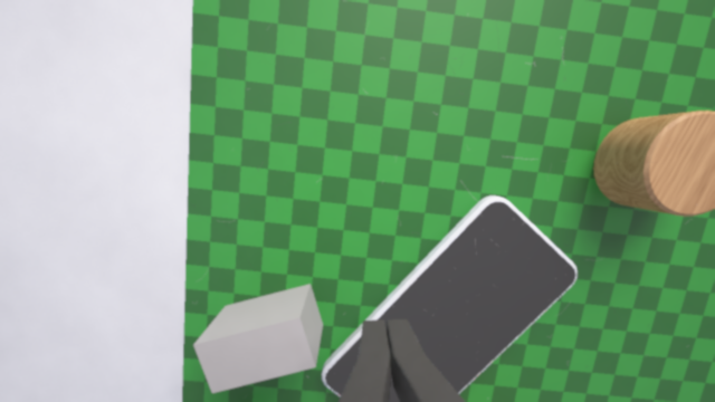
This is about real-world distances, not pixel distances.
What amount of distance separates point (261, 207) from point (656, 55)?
0.743 feet

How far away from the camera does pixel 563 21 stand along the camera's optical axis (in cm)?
15.9

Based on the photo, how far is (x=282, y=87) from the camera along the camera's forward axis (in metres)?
0.161

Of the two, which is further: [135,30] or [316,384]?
[316,384]

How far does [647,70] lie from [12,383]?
40.8 centimetres

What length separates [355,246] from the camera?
176 millimetres

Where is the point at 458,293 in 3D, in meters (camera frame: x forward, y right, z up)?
(0.173, 0.057, -0.052)

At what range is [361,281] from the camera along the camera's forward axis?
17.9 centimetres

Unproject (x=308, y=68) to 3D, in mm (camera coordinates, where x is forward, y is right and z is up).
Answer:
(160, -25, 69)

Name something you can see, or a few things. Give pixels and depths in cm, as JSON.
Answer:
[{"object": "phone", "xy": [470, 295], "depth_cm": 17.3}, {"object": "block", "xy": [261, 340], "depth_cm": 14.4}, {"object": "cylinder", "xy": [660, 163], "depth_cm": 13.9}]

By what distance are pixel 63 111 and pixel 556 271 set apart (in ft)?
0.924

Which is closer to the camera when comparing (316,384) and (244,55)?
(244,55)

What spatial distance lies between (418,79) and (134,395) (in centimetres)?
25.3

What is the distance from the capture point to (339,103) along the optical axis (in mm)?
163

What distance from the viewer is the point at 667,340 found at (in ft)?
0.620

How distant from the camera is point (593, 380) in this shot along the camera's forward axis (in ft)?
0.632

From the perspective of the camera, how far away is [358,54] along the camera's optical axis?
160mm

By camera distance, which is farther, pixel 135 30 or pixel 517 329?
pixel 517 329
